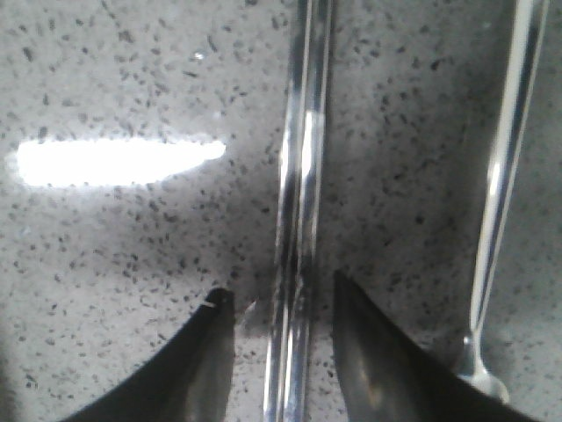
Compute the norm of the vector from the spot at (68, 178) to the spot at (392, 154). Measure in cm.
Somewhere around 8.7 centimeters.
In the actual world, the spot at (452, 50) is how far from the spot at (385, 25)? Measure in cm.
Around 1.8 centimeters.
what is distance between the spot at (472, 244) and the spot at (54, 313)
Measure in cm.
That's roughly 12.4 centimeters.
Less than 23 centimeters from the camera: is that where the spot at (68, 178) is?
yes
